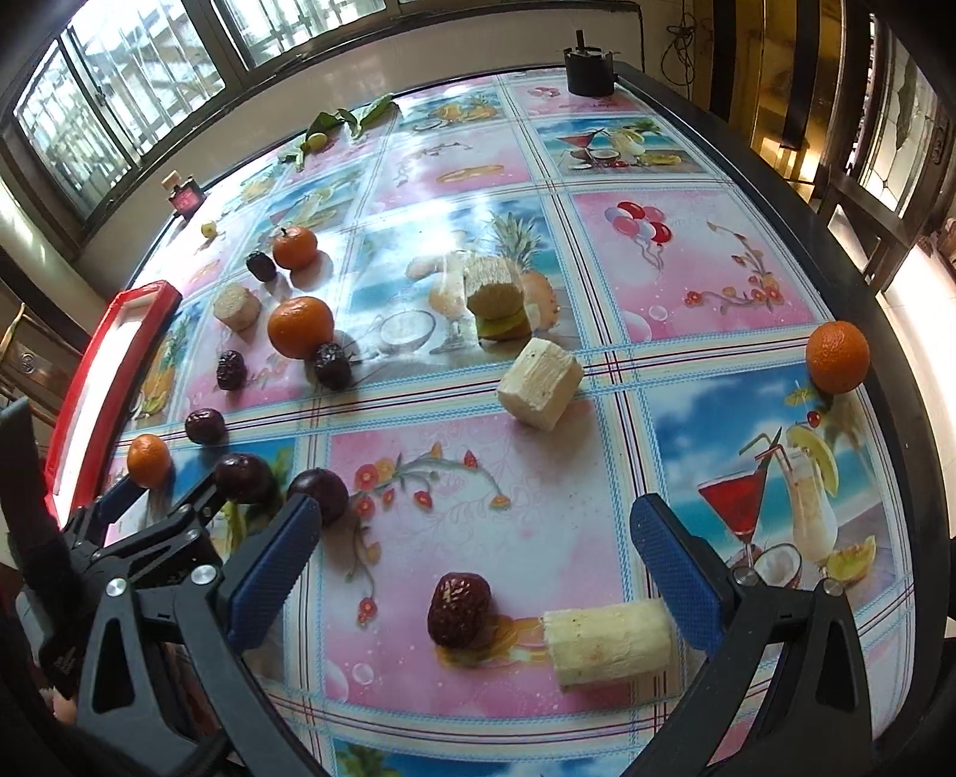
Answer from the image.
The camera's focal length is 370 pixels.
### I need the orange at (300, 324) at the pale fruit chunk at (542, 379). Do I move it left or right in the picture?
Right

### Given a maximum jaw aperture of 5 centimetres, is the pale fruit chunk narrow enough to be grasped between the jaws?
Yes

